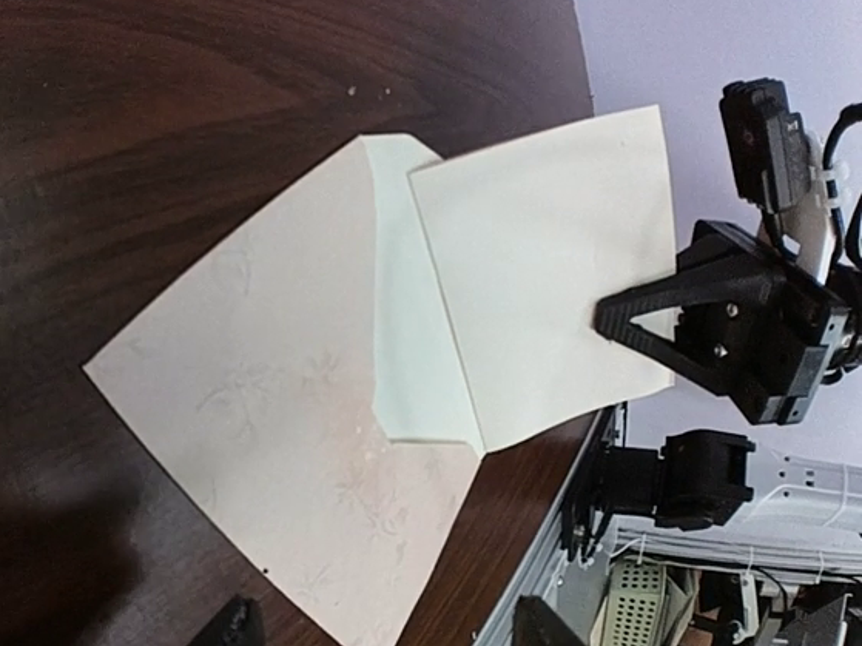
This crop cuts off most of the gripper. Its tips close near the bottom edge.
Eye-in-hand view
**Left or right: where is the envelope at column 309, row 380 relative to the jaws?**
left

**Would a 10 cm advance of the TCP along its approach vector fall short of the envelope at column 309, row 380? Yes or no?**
No.

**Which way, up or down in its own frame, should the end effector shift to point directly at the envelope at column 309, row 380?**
Up.

